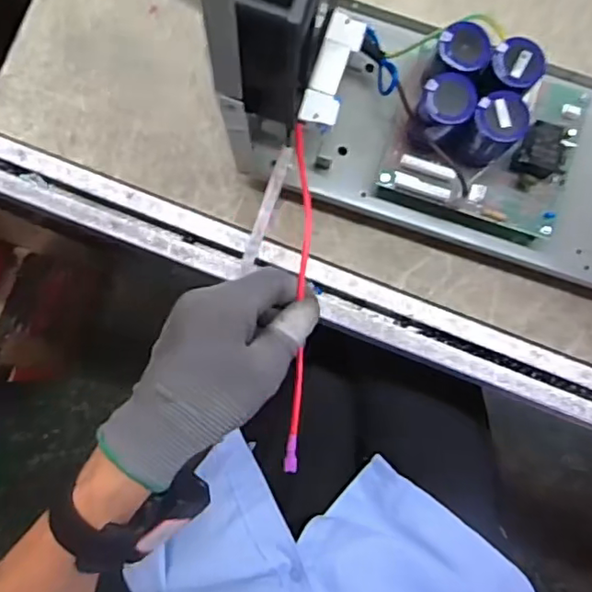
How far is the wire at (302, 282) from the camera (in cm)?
39.6
